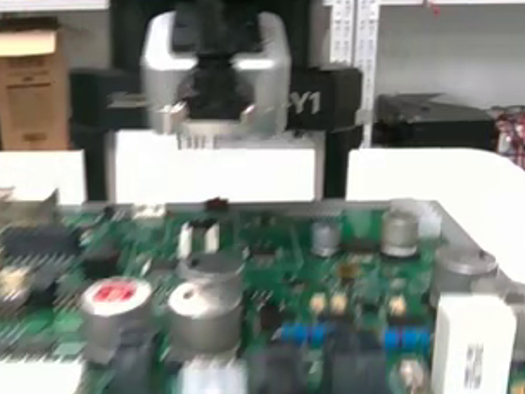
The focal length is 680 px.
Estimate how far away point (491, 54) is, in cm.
289.6
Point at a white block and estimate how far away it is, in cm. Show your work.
Location: (474, 346)
Opposite edges: (435, 355), (510, 362)
Apparent size = sqrt((510 - 435)^2 + (362 - 355)^2) = 75 px
Real size: about 1.7 cm
Depth = focal length * real size / apparent size = 680 * 1.7 / 75 = 15.4 cm
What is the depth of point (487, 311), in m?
0.162
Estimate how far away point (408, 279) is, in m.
0.234
